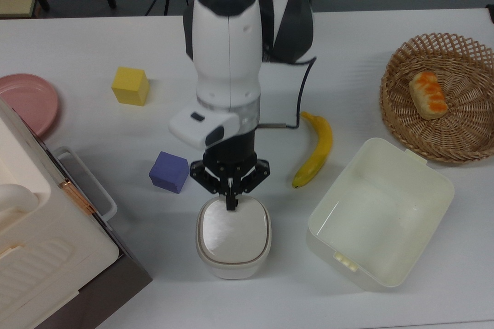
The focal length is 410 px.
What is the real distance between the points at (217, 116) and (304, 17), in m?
0.179
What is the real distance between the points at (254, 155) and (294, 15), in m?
0.209
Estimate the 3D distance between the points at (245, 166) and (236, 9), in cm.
25.1
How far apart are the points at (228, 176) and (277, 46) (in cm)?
21.3
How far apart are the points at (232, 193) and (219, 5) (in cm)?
31.0
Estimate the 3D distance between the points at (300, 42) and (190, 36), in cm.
14.8
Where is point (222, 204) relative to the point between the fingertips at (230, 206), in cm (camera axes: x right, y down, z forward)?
-1.2, -0.5, -1.4
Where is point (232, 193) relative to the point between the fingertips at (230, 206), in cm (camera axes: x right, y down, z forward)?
0.7, -2.5, -3.8
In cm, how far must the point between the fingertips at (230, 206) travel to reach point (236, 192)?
4.7
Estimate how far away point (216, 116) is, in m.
0.525
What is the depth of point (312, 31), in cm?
56.9
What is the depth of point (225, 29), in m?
0.457
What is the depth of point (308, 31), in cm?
56.2
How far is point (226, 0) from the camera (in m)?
0.455
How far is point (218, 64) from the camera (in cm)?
48.2
